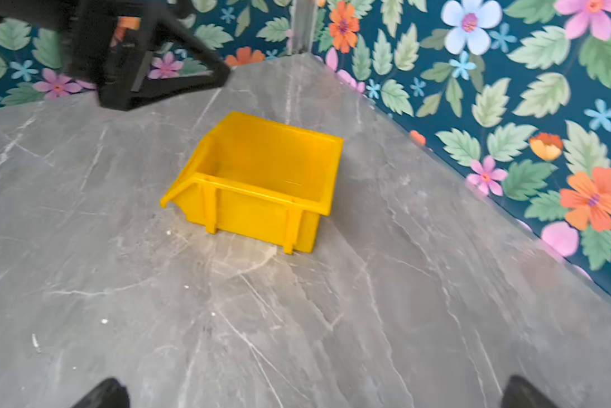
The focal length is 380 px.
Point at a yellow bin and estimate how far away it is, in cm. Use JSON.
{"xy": [265, 160], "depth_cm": 47.0}
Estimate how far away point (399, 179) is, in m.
0.546
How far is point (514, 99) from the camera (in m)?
0.485
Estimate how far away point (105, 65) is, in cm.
22.5
